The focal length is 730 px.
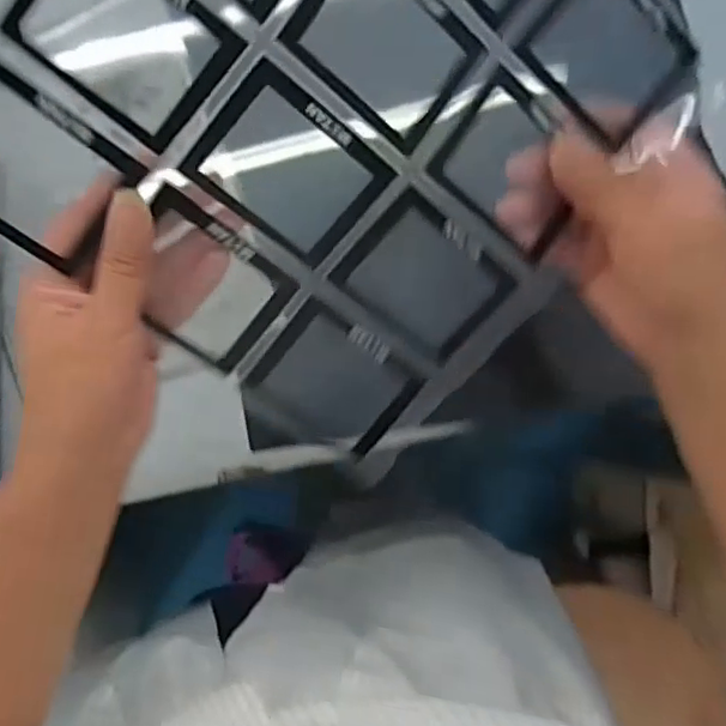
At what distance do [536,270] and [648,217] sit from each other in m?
0.054

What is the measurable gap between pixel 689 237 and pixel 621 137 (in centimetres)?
6.2

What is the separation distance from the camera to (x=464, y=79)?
0.348m

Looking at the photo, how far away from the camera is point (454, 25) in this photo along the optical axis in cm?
33.6

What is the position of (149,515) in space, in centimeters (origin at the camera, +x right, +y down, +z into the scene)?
(-39.9, 27.7, 130.9)

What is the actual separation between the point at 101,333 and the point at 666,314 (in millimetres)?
259

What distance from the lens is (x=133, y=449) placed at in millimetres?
327

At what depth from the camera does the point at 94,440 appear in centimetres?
30.2

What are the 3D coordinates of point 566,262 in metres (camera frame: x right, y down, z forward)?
(0.098, -0.054, 0.414)

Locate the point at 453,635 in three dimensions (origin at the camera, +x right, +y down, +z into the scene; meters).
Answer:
(0.046, 0.162, 0.480)

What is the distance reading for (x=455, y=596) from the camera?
1.711 ft

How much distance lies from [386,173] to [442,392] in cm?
12.5

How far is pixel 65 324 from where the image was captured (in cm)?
29.9

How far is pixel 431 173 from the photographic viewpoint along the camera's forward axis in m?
0.353

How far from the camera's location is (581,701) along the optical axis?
0.475m

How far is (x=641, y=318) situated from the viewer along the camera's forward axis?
0.390m

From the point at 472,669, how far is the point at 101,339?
292mm
